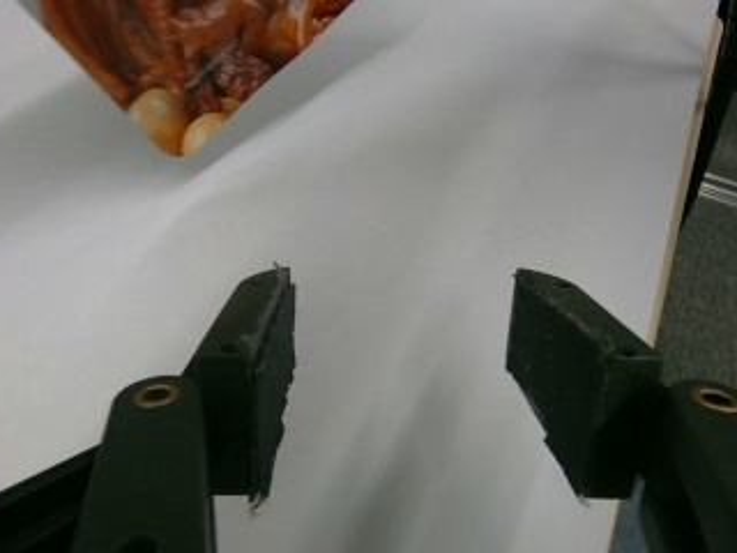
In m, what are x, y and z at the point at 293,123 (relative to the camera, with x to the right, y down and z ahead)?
(-0.037, -0.075, 0.245)

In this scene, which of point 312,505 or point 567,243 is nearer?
point 312,505

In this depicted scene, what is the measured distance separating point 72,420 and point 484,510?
0.421 ft

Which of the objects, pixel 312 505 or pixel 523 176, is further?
pixel 523 176

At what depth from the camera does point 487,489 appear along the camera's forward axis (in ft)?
0.476

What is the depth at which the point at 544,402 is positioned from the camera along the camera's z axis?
0.089 metres

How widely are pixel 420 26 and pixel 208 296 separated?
219 mm

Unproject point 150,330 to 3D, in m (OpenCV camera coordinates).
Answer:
(-0.077, 0.019, 0.174)

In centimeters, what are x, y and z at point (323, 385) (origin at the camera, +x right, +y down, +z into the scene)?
(-1.5, 3.6, 16.3)

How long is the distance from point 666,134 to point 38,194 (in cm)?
29.1

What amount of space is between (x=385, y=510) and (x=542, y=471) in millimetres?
48

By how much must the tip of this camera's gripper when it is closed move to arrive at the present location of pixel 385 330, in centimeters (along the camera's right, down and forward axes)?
(-0.2, 1.1, 6.2)

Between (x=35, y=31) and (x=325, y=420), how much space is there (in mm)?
304

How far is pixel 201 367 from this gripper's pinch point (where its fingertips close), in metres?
0.053

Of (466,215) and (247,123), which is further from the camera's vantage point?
(247,123)

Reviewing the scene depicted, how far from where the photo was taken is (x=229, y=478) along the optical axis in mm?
75

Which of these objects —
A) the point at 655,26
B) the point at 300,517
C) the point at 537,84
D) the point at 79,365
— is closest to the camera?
the point at 300,517

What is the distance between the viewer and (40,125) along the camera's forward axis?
0.242 m

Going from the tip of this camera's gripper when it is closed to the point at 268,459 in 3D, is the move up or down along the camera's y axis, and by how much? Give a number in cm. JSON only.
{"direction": "down", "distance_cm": 2.2}

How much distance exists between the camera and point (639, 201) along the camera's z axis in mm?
215

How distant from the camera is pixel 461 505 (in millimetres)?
142

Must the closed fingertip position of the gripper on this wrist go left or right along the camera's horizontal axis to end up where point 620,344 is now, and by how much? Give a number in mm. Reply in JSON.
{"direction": "right", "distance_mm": 30}

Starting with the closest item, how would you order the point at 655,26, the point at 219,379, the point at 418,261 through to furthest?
the point at 219,379 → the point at 418,261 → the point at 655,26

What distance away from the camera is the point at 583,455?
0.251 feet

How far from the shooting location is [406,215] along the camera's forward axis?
21.0cm

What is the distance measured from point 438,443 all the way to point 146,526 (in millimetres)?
116

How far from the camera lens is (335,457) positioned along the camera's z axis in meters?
0.150
